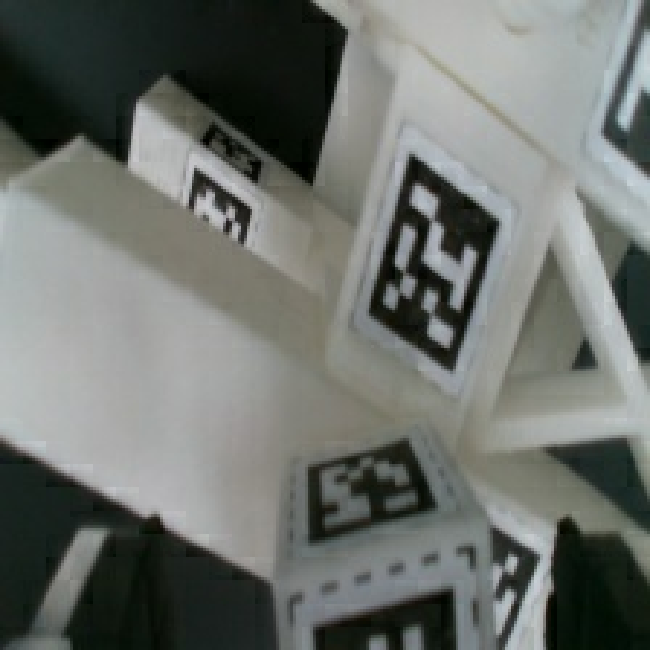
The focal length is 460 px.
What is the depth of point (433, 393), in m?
0.097
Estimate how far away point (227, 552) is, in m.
0.099
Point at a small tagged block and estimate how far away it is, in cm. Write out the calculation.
Pixel: (384, 544)
Endpoints: (282, 536), (488, 536)
Span in the image = 488 - 282 = 206 px
Physical span ~ 3.0 cm
Depth = focal length * physical span / span in the image = 460 * 3.0 / 206 = 6.7 cm
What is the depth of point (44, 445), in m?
0.091
